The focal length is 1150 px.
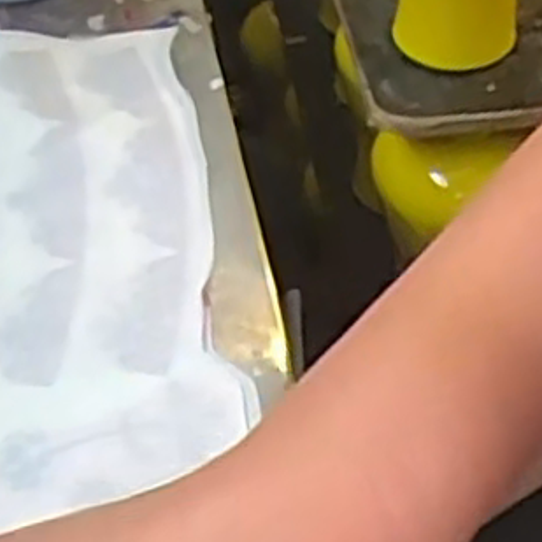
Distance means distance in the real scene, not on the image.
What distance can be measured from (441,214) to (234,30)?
0.589m

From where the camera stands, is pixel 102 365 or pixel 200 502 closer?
pixel 200 502

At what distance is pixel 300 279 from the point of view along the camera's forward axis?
116.0cm

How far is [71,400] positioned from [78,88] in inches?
7.39

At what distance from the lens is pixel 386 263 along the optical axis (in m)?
1.145

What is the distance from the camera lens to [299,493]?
0.774 feet

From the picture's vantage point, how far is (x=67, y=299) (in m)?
0.456

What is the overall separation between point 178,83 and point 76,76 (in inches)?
1.99

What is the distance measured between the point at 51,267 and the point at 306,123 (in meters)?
0.674

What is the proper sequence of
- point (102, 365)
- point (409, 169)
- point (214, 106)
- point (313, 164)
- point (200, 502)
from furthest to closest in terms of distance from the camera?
point (313, 164) → point (409, 169) → point (214, 106) → point (102, 365) → point (200, 502)

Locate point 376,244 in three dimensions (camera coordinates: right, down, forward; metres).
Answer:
(0.100, -0.026, 1.122)

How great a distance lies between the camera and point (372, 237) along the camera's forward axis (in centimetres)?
111.3

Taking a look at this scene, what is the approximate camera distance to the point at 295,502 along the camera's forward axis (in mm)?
234

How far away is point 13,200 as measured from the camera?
0.494 metres

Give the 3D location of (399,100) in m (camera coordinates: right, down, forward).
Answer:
(0.072, -0.096, 0.656)

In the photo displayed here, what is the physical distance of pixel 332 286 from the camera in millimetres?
1173

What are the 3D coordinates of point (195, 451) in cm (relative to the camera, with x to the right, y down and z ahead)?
(-2.7, 6.3, 40.9)

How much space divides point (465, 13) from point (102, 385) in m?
0.323

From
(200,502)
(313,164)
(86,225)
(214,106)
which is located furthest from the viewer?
(313,164)

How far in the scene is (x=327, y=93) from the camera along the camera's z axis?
111.5cm

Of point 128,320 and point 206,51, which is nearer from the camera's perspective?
point 128,320

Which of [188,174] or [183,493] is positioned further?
[188,174]

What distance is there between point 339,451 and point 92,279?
240 mm
